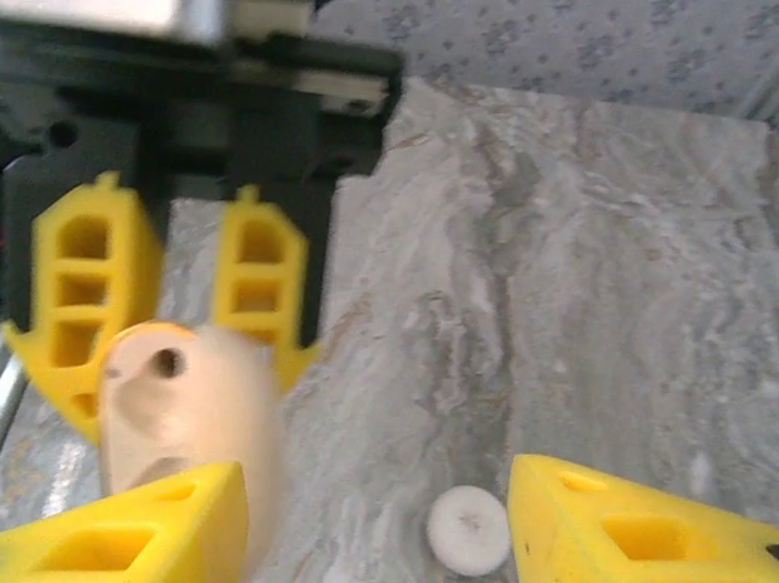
### With respect to the camera, is the round white disc moved farther or closer when it's brought to the case at (169, 408)?
closer

### Which horizontal direction in the frame should the gripper slide to line up with the round white disc?
right

### Up or down in the image: which way must the case at (169, 408) move to reach the round white disc?
down

### Going by the image alone, is the round white disc on the right or the left of the case at (169, 408)?
right

